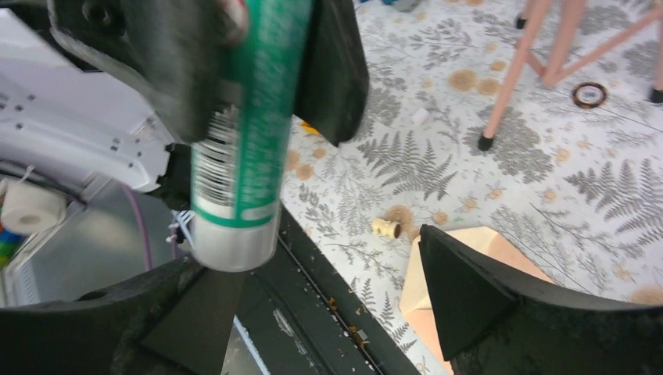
**Question:** Tell me: point <444, 168> or point <160, 342>, which is nearer the camera? Reply in plain English.
**Answer:** Pretty sure it's point <160, 342>.

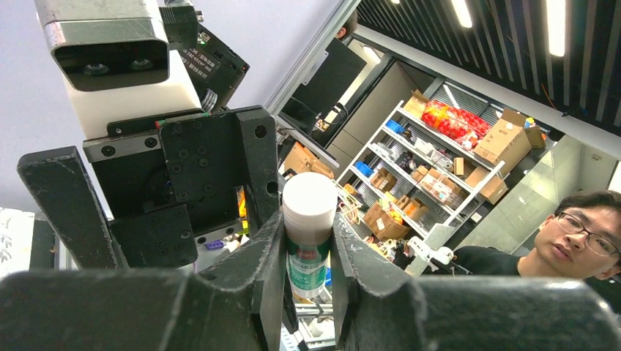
**Question:** Tell me: point <161, 73> or point <457, 189>, which is nearer the camera? Reply in plain English.
**Answer:** Pretty sure it's point <161, 73>.

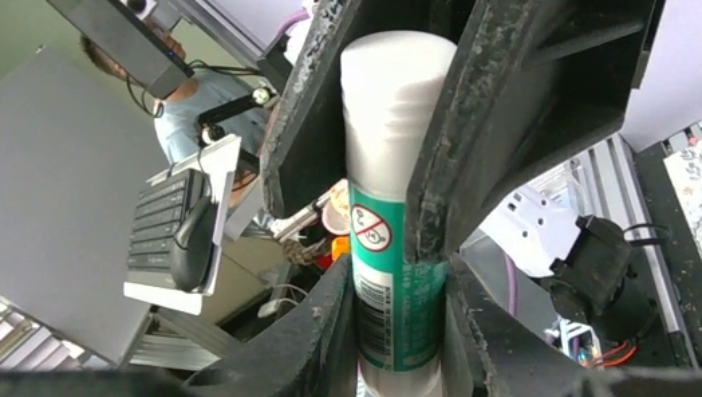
**Question:** Tell me: point <16, 7> or point <458, 337>, which is nearer the camera? Reply in plain English.
**Answer:** Pretty sure it's point <458, 337>.

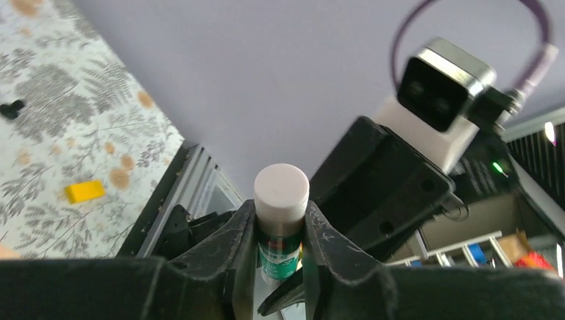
**Question:** Tell me: point <231, 225> or point <489, 103>, which is nearer the camera? Reply in plain English.
**Answer:** Pretty sure it's point <231, 225>.

